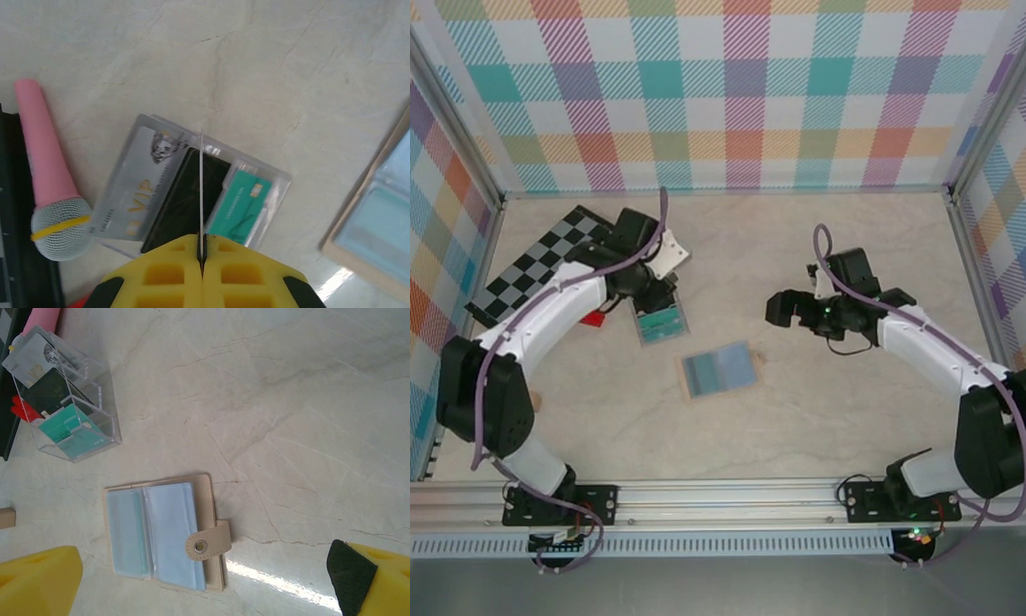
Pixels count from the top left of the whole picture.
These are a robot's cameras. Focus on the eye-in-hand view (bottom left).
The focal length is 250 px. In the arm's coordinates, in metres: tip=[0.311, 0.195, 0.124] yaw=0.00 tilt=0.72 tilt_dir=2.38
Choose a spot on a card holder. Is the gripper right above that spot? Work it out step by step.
Card holder: pixel (170, 532)
Going straight down, the gripper lands at: (287, 510)
Gap right in the picture ~ -0.107 m
Gap up in the picture ~ -0.027 m
Picture right, in the arm's axes = (cos(yaw), sin(yaw)) = (cos(0.00), sin(0.00)) = (1.000, 0.000)
Picture up, in the arm's axes = (-sin(yaw), cos(yaw)) = (0.000, 1.000)
Move = gap right * picture right + gap up * picture up = -0.107 * (1.000, 0.000) + (-0.027) * (0.000, 1.000) = (-0.107, -0.027) m
Goal = tip + move = (0.311, 0.195) + (-0.107, -0.027) = (0.204, 0.168) m
Length of the move = sqrt((-0.107)**2 + (-0.027)**2) = 0.110 m
Lined up (within 0.02 m)? 0.110 >= 0.02, so no
